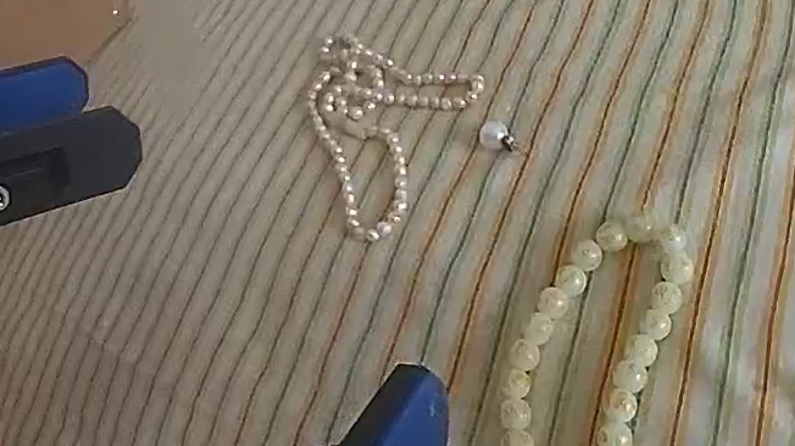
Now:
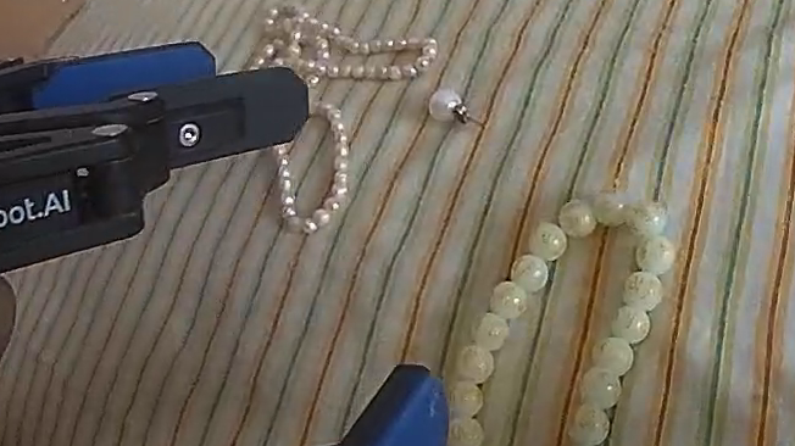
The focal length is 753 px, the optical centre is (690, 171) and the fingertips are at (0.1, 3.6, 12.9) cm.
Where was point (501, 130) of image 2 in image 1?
[543, 160]
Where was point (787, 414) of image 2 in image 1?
[782, 401]
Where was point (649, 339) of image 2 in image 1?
[671, 337]
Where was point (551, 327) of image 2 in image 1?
[588, 326]
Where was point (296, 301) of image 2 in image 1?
[361, 300]
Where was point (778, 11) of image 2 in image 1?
[783, 62]
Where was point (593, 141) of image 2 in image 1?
[623, 172]
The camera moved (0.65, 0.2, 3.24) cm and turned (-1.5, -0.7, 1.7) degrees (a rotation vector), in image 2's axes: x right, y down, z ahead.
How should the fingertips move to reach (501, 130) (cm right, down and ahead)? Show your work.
Match in image 1: (543, 160)
Lens distortion: small
Without the rotation = (543, 160) rotated by (1.5, 0.7, -1.7) degrees = (552, 145)
Shift in x = 552 - 501 = 51 px
Pixels from centre = 552 - 690 = -138 px
Depth = (focal length * move right - pixels from centre * move ahead) / shift = (753 * 0.65 - (-138) * 3.24) / 51 = (489.45 - (-447.12)) / 51 = 936.57 / 51 = 18.4 cm
Right of the camera = (x - centre x) * depth / focal length = (501 - 690) * 18.4 / 753 = -4.6 cm
Down from the camera = (y - centre y) * depth / focal length = (130 - 171) * 18.4 / 753 = -1.0 cm
Offset = (right, down, depth) - fingertips = (-4.6, -1.0, 18.4) - (0.1, 3.6, 12.9) = (-4.7, -4.6, 5.5) cm
Is that point where the fingertips would close? no
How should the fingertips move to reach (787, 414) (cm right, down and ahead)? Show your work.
Match in image 1: (782, 401)
Lens distortion: small
Without the rotation = (782, 401) rotated by (1.5, 0.7, -1.7) degrees = (797, 377)
Shift in y = 377 - 414 = -37 px
Pixels from centre = 377 - 171 = 206 px
Depth = (focal length * move down - pixels from centre * move ahead) / shift = (753 * 0.2 - 206 * 3.24) / (-37) = (150.6 - 667.44) / (-37) = -516.84 / (-37) = 14.0 cm
Right of the camera ≈ 1.9 cm
Down from the camera ≈ 4.7 cm
Offset = (right, down, depth) - fingertips = (1.9, 4.7, 14.0) - (0.1, 3.6, 12.9) = (1.8, 1.1, 1.1) cm
Is that point where the fingertips would close? maybe
